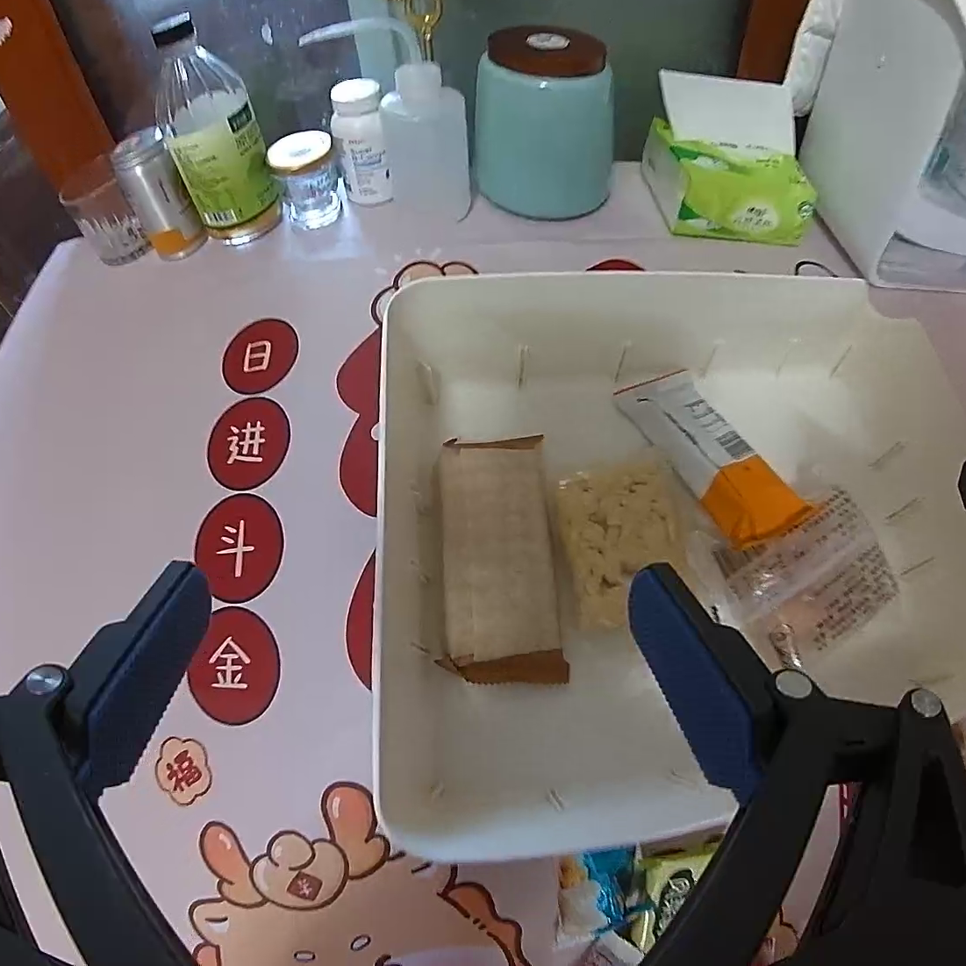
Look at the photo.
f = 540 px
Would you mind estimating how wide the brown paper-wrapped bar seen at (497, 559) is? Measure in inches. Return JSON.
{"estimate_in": 2.1}
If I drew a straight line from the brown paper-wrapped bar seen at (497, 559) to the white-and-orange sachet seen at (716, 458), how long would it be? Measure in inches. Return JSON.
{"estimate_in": 4.8}
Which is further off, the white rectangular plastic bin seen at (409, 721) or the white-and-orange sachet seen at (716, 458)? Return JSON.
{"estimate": "white-and-orange sachet"}
